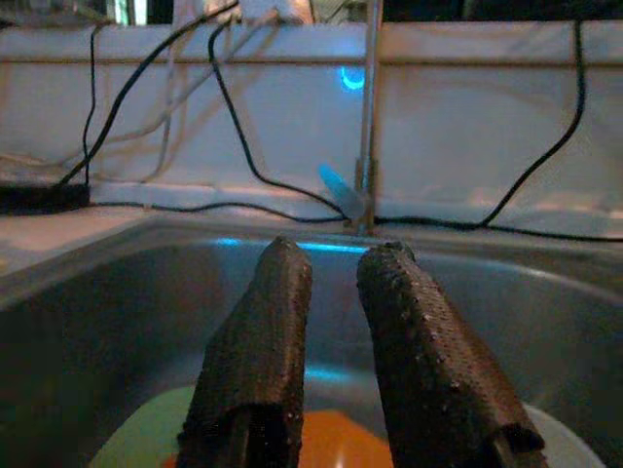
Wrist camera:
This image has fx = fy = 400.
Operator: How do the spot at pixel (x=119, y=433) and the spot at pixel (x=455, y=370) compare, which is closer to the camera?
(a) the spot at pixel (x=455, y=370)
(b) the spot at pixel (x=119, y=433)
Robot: a
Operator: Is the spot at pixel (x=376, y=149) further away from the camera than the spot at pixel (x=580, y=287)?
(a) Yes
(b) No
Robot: a
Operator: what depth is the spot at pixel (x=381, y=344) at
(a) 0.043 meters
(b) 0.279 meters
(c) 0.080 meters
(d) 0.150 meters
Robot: c
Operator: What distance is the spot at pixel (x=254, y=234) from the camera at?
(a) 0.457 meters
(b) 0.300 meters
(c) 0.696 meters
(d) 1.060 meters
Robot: a
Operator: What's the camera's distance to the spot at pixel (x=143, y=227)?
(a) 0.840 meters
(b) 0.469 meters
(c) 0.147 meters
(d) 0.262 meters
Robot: b
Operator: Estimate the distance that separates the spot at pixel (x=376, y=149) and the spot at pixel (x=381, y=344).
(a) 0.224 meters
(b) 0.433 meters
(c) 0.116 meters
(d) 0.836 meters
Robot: b
